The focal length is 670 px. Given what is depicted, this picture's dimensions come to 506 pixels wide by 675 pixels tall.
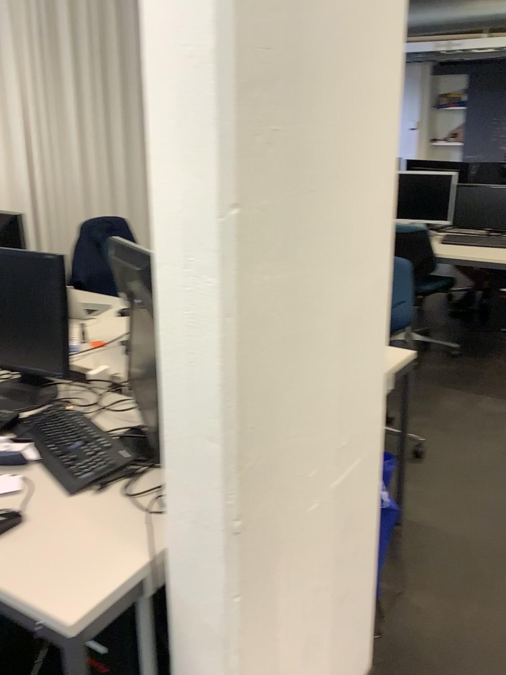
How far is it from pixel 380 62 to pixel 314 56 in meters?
0.30

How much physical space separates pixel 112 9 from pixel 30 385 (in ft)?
10.7

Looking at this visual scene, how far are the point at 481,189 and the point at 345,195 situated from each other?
369 centimetres

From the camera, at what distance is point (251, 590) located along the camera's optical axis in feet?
4.35

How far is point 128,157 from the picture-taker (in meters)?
4.73

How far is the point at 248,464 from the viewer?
1.22 m

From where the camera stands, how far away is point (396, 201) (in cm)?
486

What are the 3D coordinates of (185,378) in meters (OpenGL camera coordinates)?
(-0.12, -0.07, -1.15)

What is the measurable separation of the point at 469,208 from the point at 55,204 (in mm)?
2801

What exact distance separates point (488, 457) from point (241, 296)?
2500mm

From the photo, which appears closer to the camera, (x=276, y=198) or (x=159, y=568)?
(x=276, y=198)

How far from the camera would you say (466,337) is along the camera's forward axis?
4.60 m

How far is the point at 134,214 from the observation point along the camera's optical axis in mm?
4919

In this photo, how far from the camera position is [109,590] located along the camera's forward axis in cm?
127

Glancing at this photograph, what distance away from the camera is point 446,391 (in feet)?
13.0

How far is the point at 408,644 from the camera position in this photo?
83.5 inches

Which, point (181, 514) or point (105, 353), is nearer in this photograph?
point (181, 514)

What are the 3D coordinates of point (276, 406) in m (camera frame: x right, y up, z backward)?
(0.04, -0.13, -1.27)

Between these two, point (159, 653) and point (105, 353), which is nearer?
point (159, 653)

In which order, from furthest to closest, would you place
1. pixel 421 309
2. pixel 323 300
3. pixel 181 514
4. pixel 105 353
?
pixel 421 309 > pixel 105 353 > pixel 323 300 > pixel 181 514

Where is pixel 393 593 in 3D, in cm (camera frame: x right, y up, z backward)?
(48, -87, -233)

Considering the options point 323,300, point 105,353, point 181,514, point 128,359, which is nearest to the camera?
point 181,514

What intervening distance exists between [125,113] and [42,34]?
845 mm
